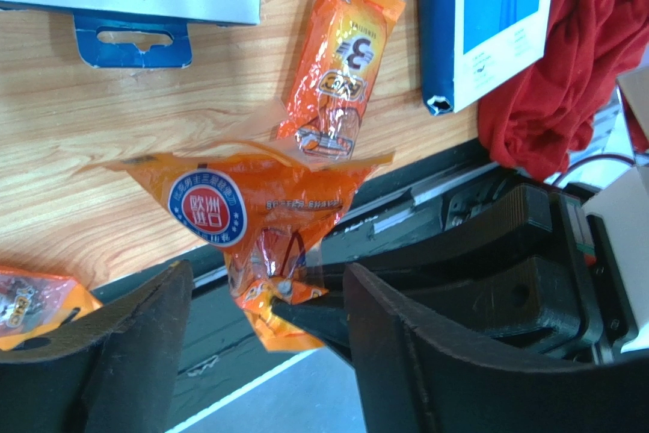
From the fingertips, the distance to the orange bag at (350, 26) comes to 171 millimetres.
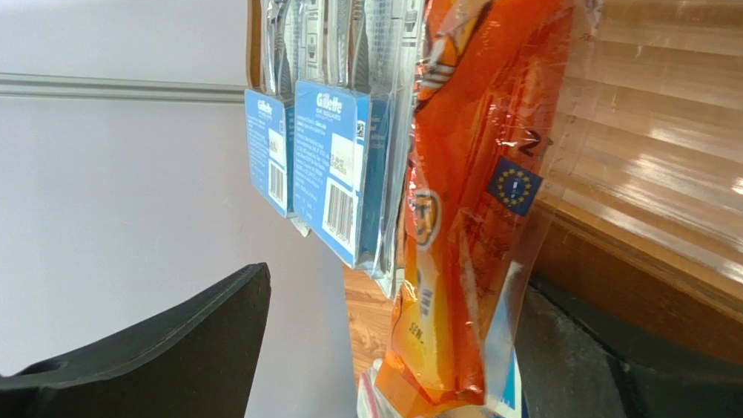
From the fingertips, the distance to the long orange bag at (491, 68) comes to 71 millimetres.
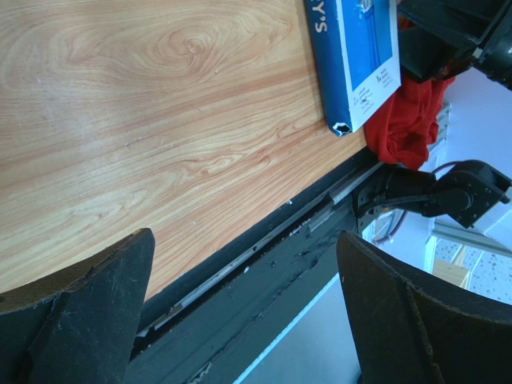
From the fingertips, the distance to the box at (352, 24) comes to 268 millimetres.
